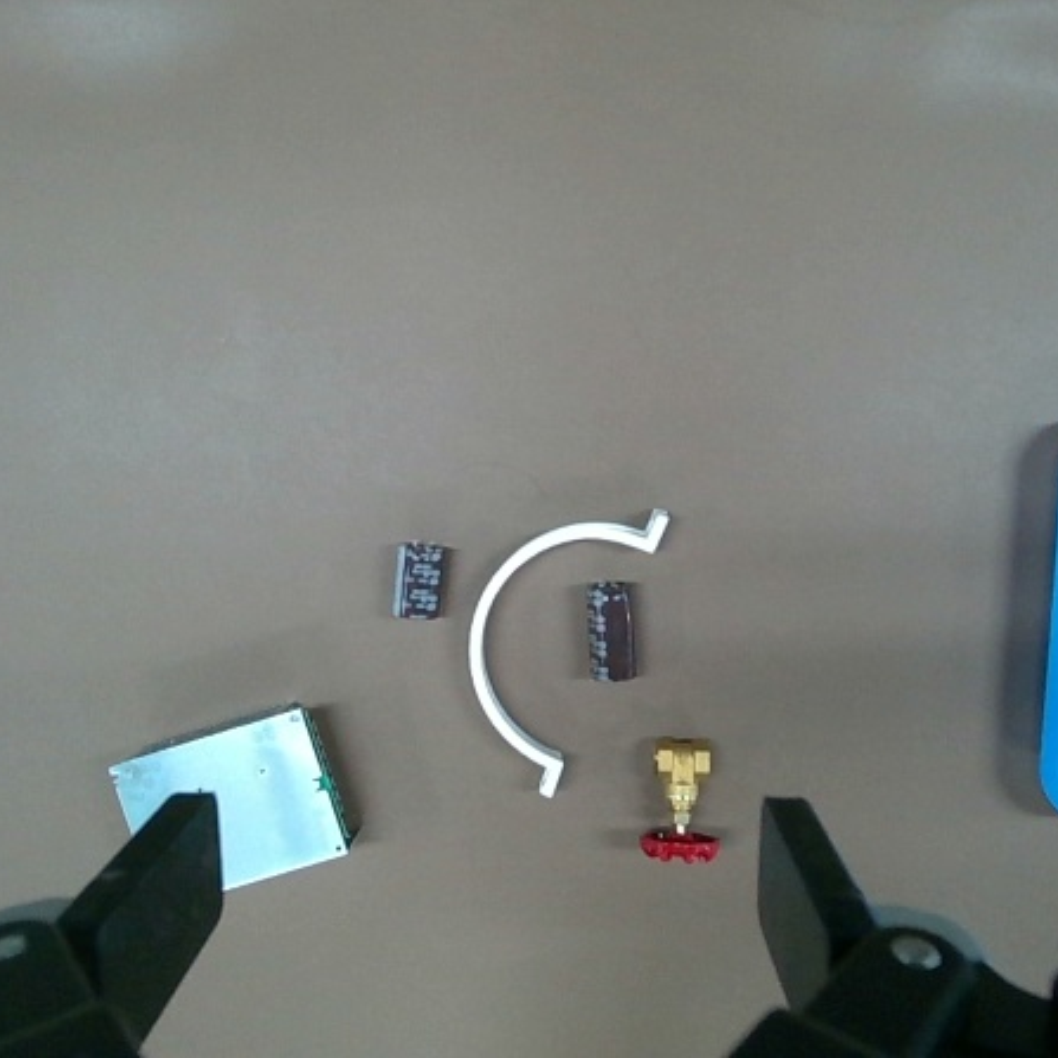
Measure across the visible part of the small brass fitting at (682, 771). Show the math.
Actual span ≈ 5.8 cm
Edge pixels: (682, 739), (682, 831)
Span in the image = 831 - 739 = 92 px
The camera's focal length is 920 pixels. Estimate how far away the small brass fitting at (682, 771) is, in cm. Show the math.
Depth = focal length · actual span / span in the image = 920 · 5.8 / 92 = 58.0 cm
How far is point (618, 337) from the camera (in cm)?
60.7
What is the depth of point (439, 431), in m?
0.609
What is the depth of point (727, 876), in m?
0.618
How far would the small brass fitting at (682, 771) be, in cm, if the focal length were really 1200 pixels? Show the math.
Depth = focal length · actual span / span in the image = 1200 · 5.8 / 92 = 75.7 cm
